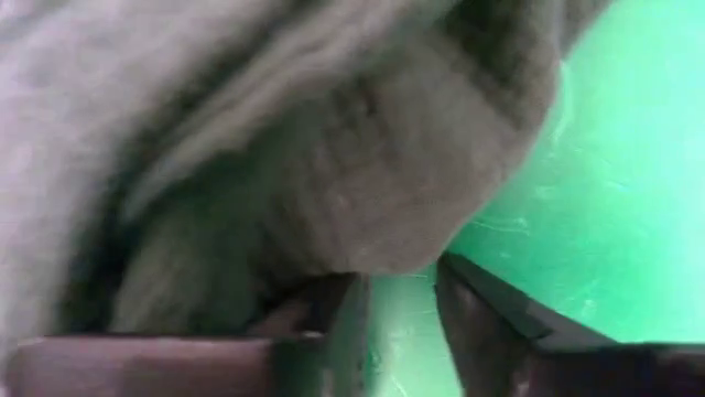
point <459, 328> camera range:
8 cm.
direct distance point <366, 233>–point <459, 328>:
3 cm.
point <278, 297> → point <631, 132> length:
10 cm.
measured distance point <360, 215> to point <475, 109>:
4 cm.
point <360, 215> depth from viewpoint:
9 cm.
